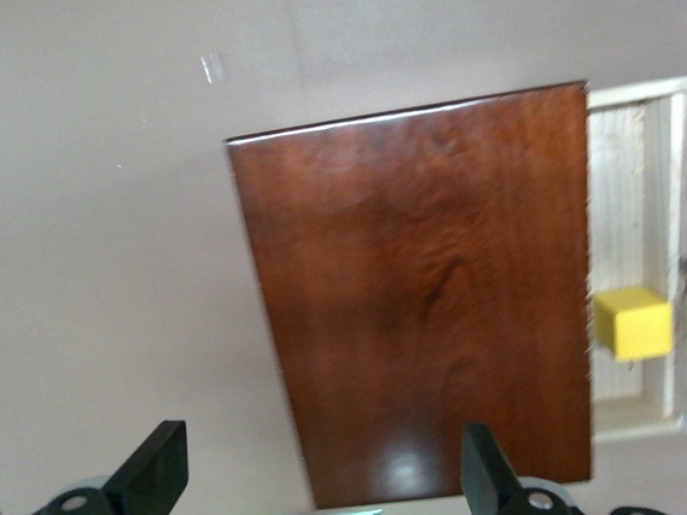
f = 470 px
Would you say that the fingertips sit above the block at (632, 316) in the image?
No.
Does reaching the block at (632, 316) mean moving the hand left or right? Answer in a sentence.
The side of the gripper that the block at (632, 316) is on is the right.
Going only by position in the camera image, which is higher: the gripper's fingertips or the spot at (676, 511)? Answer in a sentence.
The gripper's fingertips are higher in the camera image.
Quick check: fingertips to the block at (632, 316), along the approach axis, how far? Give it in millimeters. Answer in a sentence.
Along the gripper's pointing direction, the block at (632, 316) lies ahead of the fingertips by 248 mm.
